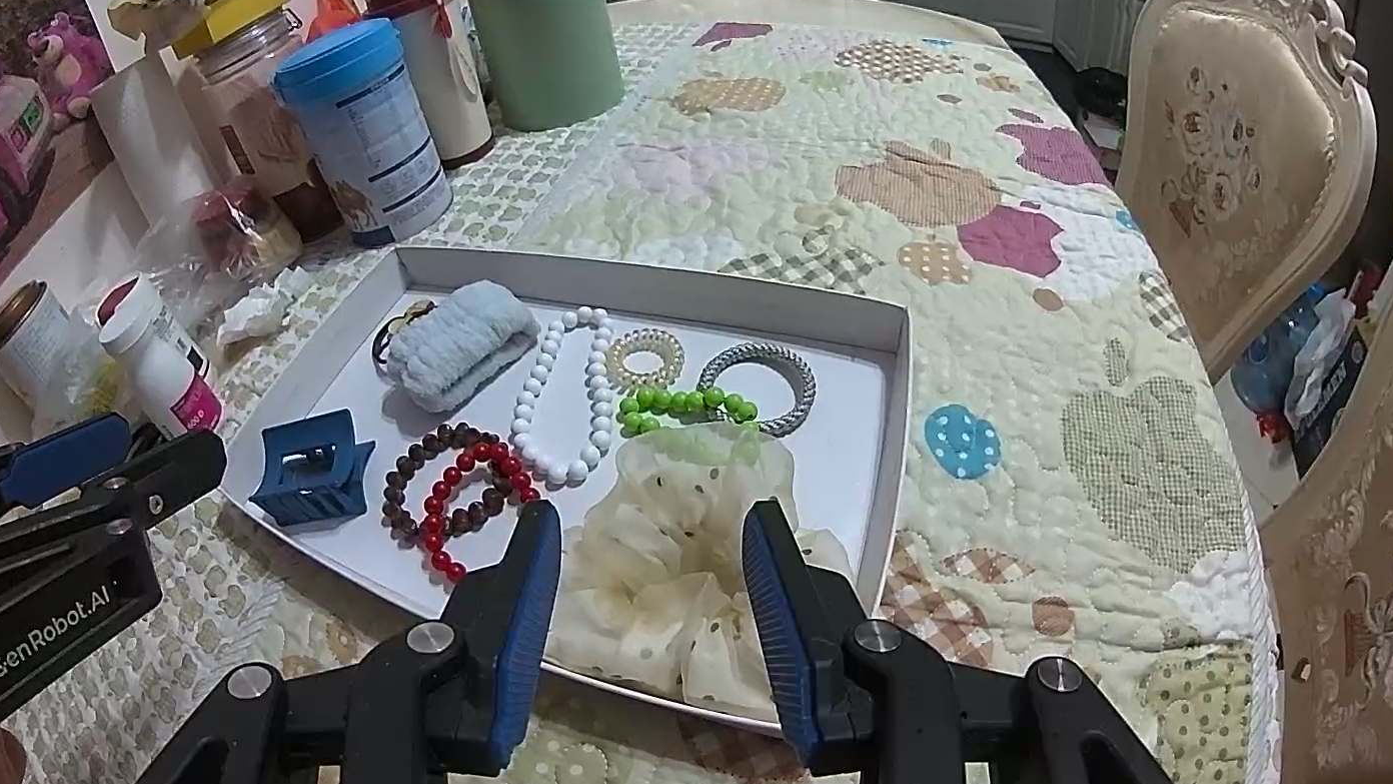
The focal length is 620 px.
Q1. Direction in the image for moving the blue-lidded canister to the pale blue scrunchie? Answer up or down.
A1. down

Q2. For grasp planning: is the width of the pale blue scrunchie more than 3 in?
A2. no

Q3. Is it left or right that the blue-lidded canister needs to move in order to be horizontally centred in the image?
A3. right

